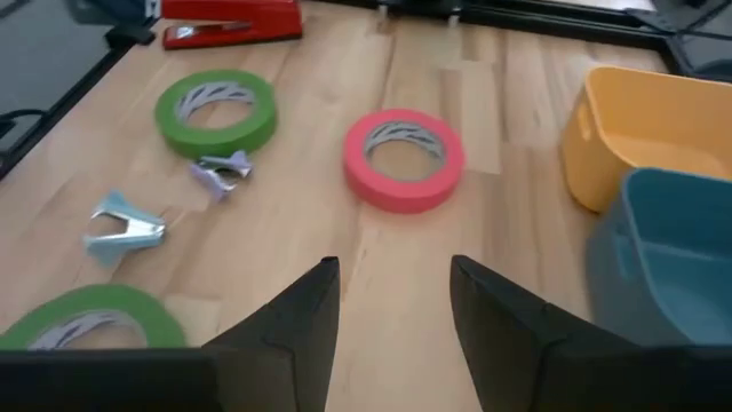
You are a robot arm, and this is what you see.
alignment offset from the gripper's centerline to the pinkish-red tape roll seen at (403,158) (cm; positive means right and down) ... 3.1, 3.2
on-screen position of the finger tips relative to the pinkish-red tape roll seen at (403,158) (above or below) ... below
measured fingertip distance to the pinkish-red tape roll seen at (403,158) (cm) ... 29.1
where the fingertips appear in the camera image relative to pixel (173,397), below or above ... above
